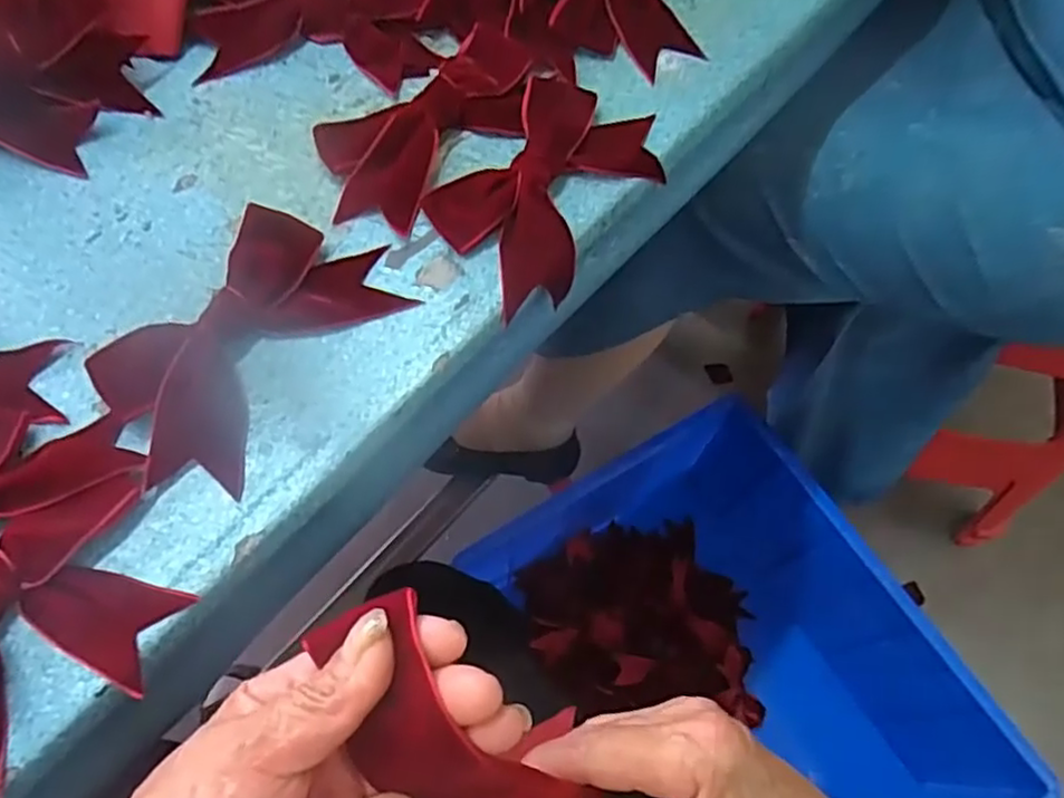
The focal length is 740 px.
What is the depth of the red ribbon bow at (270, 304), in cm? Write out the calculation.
Endpoints: (147, 475), (384, 246)
True span ≈ 15.1 cm
Span in the image = √((384 − 147)² + (475 − 246)²) = 330 px
Depth = focal length × true span ÷ span in the image = 740 × 15.1 ÷ 330 = 33.9 cm
